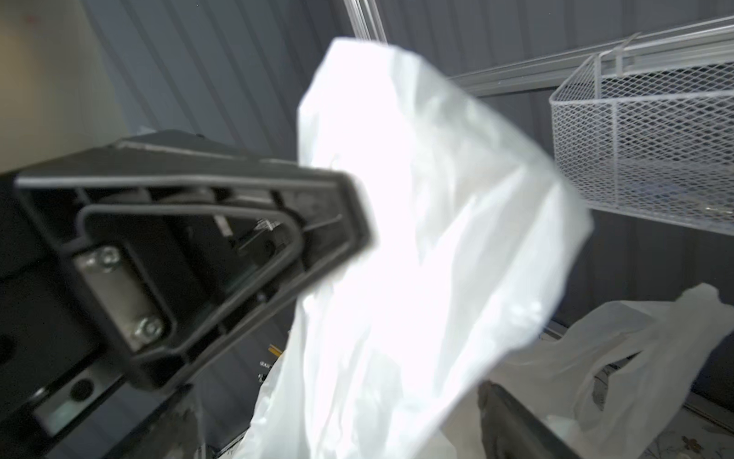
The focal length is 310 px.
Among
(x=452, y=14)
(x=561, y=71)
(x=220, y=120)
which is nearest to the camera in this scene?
(x=561, y=71)

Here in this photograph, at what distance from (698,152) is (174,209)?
1.141ft

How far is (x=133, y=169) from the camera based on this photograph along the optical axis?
2.65 inches

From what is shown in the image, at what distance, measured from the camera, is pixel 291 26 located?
0.587 metres

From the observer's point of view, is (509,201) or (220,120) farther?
(220,120)

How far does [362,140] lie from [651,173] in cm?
32.9

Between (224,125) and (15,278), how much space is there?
1.855ft

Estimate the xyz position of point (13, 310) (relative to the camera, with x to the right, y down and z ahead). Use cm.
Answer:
(-8.9, 1.9, 7.1)

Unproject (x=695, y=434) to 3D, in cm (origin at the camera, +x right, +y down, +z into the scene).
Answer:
(43.1, 25.4, 45.2)

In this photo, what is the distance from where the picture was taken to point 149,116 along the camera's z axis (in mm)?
506

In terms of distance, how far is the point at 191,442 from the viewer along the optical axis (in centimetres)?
8.4

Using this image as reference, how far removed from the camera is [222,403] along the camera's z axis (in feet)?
2.278

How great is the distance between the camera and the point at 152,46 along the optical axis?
48.8cm

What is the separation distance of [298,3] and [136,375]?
0.675m

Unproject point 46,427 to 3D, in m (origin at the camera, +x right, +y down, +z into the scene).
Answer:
(-0.087, 0.050, 0.077)

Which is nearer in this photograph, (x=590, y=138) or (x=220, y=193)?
(x=220, y=193)

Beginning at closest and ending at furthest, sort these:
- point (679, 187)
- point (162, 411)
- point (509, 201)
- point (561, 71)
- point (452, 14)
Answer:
point (509, 201)
point (162, 411)
point (679, 187)
point (561, 71)
point (452, 14)

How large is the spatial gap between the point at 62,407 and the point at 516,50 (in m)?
0.550

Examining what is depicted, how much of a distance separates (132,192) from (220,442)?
0.856 m

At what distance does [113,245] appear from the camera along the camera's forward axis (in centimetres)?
7.6

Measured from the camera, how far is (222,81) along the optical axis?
0.549 meters

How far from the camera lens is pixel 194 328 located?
0.260ft

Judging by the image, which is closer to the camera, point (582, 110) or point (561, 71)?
point (582, 110)
